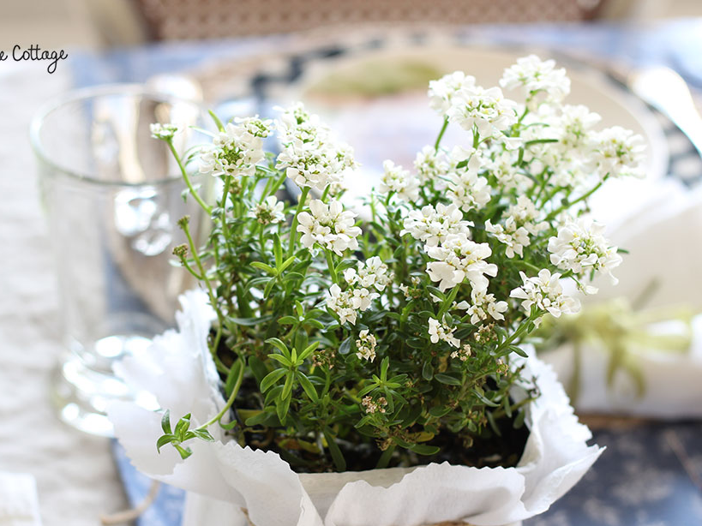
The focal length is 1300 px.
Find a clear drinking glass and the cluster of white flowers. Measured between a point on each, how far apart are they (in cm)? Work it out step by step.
Clear drinking glass: at (113, 235), depth ≈ 61.1 cm
Cluster of white flowers: at (310, 151), depth ≈ 39.6 cm
Offset across the image ≈ 8.8 cm
Depth offset = 61.1 − 39.6 = 21.5 cm
Straight-line distance = √(offset across the image² + depth offset²) = √(8.8² + 21.5²) = 23.2 cm
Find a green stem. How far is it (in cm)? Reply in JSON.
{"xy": [188, 179], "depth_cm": 42.9}
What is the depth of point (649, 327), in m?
0.587
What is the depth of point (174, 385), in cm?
45.0
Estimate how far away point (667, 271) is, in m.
0.627
